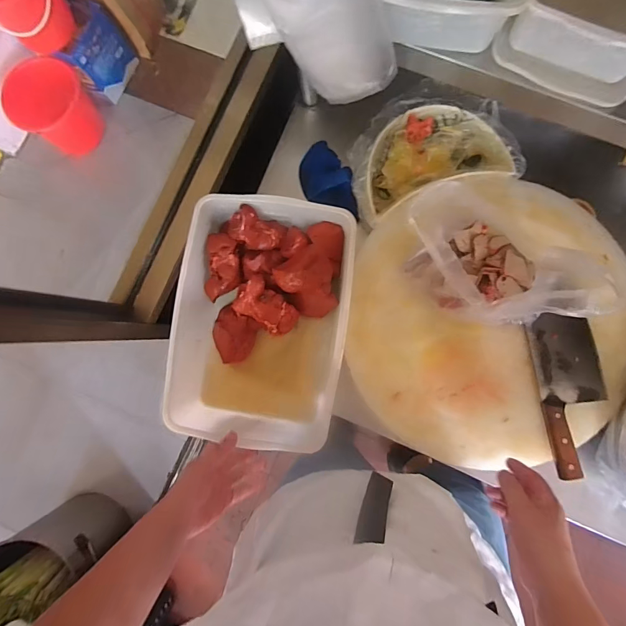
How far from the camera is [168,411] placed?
606mm

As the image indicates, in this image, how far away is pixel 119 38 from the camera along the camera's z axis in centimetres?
146.7

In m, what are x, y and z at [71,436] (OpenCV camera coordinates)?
(-1.055, 0.539, 1.668)

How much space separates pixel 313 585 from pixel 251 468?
0.359 meters

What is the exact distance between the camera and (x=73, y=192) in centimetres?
151.0

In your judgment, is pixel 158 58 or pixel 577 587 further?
pixel 158 58

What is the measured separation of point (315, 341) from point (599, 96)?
1.722 feet

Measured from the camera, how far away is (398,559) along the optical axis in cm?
34.2

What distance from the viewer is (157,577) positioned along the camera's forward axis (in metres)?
0.474

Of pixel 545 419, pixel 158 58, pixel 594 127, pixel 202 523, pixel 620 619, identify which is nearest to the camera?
pixel 202 523

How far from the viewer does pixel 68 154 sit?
148.0 centimetres

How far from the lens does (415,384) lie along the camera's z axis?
2.032 ft

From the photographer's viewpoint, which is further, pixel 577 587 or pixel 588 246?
pixel 588 246

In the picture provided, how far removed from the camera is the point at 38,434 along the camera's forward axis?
169.0 centimetres

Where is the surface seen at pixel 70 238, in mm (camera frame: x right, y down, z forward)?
(-967, -297, 1525)

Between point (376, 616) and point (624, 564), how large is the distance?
156.0 centimetres

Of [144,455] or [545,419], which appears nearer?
[545,419]

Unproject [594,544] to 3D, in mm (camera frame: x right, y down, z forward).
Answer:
(950, 782, 1289)

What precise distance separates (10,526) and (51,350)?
761 mm

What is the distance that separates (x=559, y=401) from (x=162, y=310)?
64.4 cm

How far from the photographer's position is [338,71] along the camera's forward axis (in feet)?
1.535

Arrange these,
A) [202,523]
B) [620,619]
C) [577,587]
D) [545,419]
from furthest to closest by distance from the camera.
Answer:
[620,619] → [545,419] → [202,523] → [577,587]

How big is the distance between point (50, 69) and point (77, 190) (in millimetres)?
406
